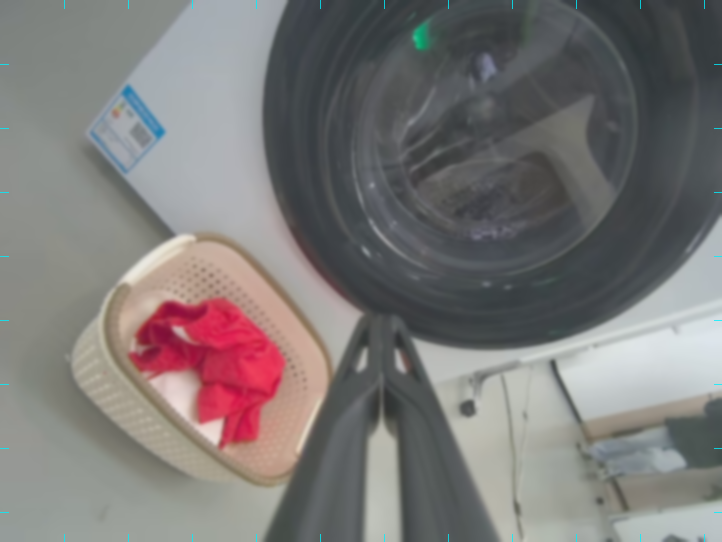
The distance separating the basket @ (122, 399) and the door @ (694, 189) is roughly 22 in.
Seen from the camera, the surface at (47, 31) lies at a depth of 22 in.
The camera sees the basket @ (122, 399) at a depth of 14 in.
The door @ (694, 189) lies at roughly 12 in from the camera.
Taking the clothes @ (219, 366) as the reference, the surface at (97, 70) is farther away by 7 in.
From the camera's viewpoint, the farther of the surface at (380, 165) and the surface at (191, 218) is the surface at (191, 218).
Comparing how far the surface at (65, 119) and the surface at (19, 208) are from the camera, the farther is the surface at (65, 119).
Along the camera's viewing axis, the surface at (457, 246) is 19 in out.
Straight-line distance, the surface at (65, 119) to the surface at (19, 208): 6 in.
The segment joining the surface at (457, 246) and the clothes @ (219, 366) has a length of 13 in.
